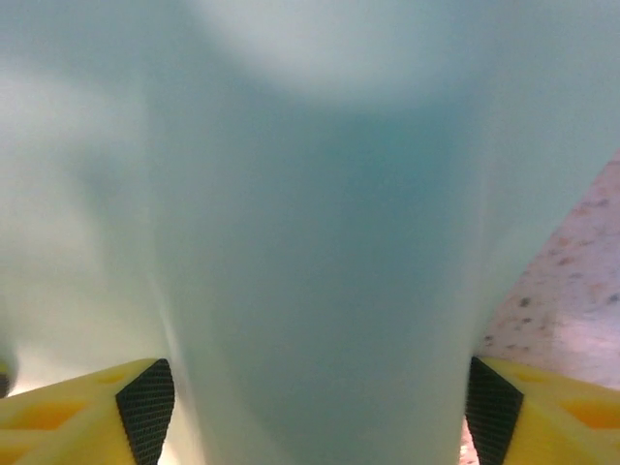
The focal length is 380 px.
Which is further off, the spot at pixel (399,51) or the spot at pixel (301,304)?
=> The spot at pixel (301,304)
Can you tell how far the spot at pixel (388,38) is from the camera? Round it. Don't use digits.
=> Seven centimetres
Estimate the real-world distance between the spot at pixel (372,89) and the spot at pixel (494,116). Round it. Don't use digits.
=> Two centimetres
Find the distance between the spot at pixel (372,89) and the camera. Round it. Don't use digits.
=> Seven centimetres
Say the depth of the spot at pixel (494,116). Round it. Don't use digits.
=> Seven centimetres
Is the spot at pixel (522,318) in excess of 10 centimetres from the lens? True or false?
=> False
